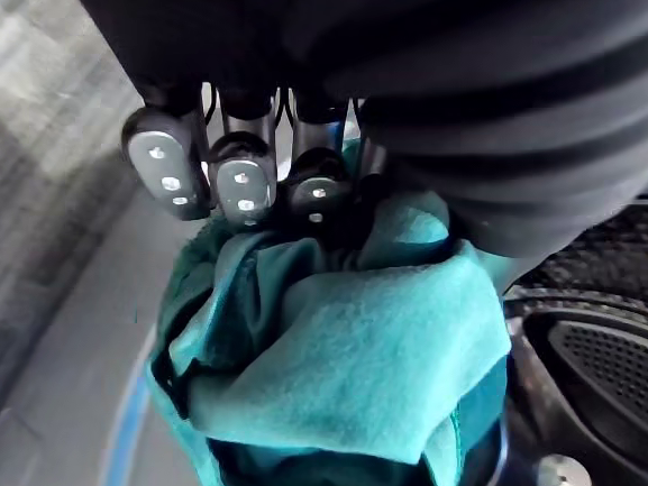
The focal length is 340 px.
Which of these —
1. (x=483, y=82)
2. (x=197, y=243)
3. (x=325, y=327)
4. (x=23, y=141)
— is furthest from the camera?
(x=23, y=141)

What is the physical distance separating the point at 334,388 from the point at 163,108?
0.253 ft

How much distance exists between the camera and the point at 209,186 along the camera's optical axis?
4.03 inches

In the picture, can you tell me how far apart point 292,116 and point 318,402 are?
0.077 metres

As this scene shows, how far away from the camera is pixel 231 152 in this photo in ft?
0.280

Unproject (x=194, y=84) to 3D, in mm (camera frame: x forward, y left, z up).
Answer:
(82, 31, 38)

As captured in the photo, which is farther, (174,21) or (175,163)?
(175,163)

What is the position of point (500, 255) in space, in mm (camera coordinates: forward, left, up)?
(85, -44, -3)

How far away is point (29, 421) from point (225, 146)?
23.9 cm

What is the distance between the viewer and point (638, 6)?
0.037 m

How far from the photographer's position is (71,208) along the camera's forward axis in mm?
344

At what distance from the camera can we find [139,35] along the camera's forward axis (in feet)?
0.223

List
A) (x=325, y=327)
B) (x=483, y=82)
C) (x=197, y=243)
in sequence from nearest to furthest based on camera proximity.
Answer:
(x=483, y=82), (x=325, y=327), (x=197, y=243)

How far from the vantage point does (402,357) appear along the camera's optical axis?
0.236 ft

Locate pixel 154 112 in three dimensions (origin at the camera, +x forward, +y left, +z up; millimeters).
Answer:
(81, 41, 31)

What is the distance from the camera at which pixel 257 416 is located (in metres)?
0.070

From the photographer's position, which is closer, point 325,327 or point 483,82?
point 483,82

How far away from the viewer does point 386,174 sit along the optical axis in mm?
88

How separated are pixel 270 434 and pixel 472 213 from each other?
6.5 cm

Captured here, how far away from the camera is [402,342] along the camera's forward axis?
7.2cm

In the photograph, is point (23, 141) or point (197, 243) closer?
point (197, 243)

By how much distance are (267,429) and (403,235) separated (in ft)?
0.168

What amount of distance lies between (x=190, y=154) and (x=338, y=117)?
0.041m
